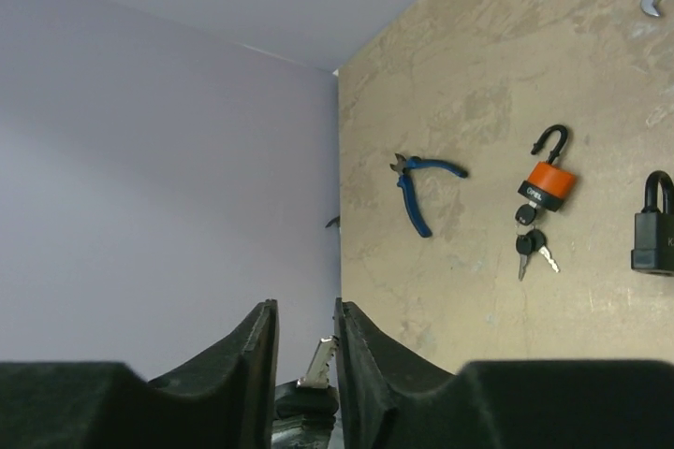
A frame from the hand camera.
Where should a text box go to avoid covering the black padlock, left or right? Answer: left
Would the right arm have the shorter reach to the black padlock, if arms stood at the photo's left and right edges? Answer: yes
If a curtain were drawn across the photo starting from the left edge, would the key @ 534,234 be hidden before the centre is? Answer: no
